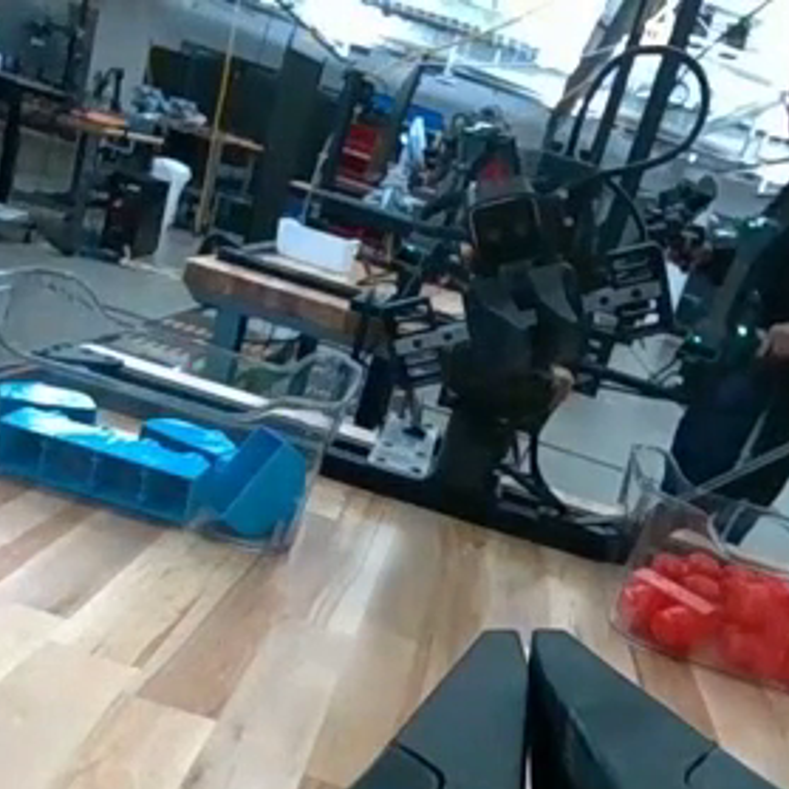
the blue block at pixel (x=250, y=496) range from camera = 58.8 cm
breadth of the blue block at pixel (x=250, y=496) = 6.7 cm
